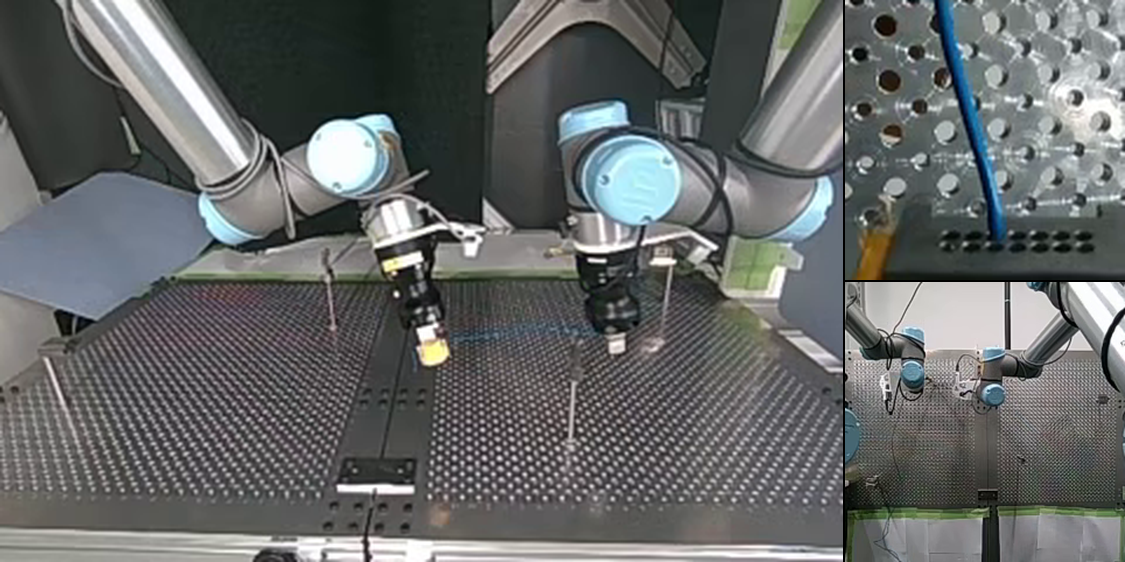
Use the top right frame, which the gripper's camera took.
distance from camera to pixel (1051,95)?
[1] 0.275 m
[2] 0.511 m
[1] 0.275 m
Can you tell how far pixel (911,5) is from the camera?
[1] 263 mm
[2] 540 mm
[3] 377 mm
[1] 263 mm
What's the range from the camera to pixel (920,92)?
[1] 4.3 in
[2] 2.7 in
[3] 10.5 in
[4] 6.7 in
[3] 10.5 in
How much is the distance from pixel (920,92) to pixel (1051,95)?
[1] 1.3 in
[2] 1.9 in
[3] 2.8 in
[2] 1.9 in
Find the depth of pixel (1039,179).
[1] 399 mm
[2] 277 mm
[2] 277 mm
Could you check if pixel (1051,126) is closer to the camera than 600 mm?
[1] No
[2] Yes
[2] Yes
